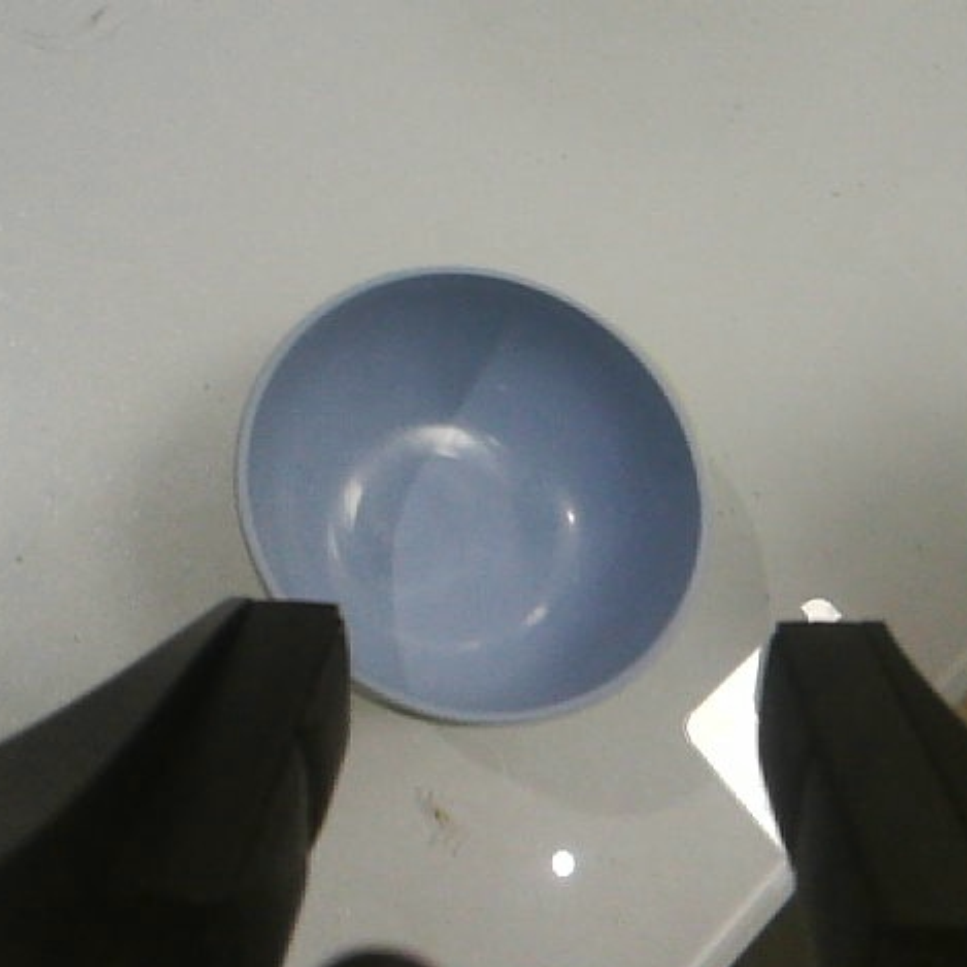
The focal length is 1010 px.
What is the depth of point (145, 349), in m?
0.349
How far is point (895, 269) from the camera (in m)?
0.408
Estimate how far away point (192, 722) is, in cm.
9.2
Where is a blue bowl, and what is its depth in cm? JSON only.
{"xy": [471, 469], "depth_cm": 34.1}
